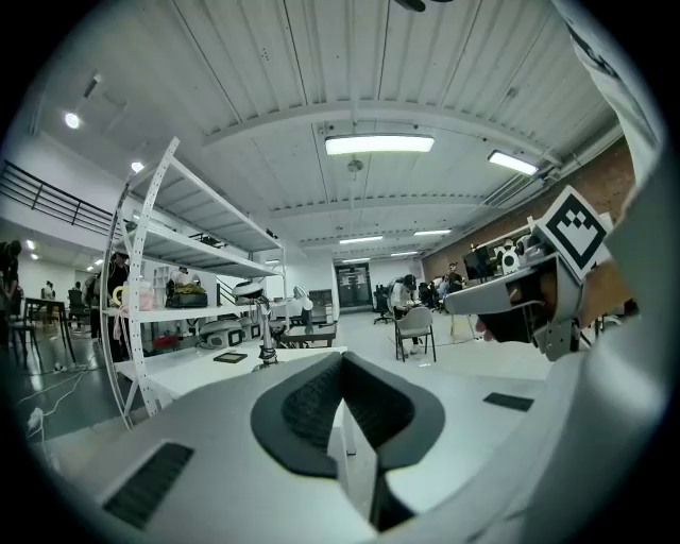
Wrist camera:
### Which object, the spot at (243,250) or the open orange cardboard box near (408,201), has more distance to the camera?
Can't see any open orange cardboard box

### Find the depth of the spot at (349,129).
1.46 m

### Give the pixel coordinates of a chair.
(417,324)

